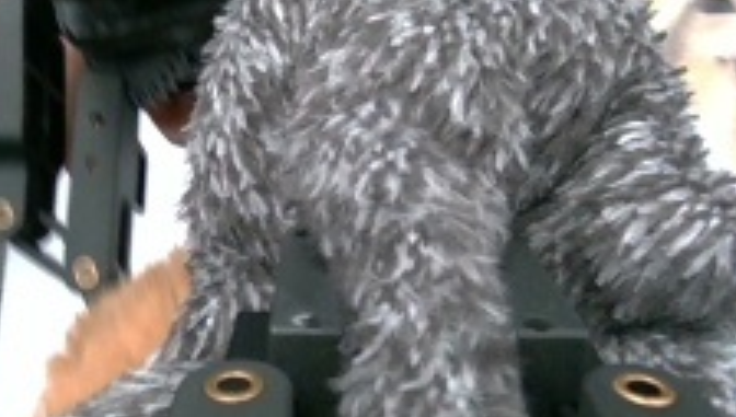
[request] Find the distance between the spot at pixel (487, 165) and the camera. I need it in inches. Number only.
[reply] 3.5
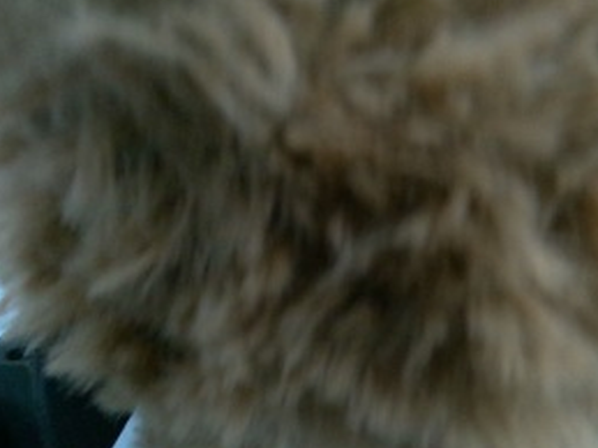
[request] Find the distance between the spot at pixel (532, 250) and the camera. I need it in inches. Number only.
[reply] 2.0
